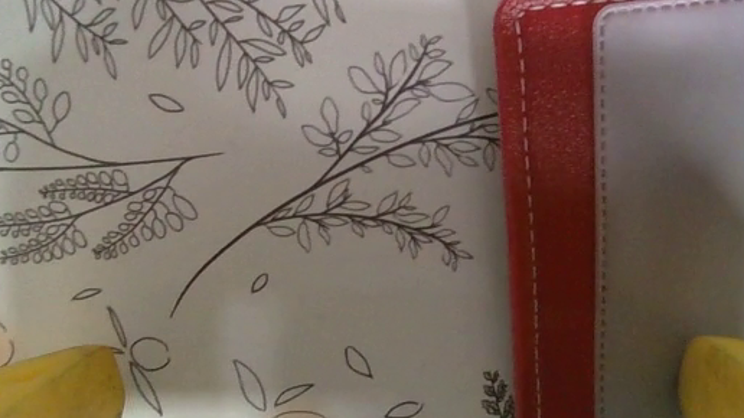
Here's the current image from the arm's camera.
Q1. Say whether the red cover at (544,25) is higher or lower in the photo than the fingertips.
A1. higher

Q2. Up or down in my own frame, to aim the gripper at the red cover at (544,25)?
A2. up

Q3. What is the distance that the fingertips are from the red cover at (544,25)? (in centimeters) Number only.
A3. 6.1

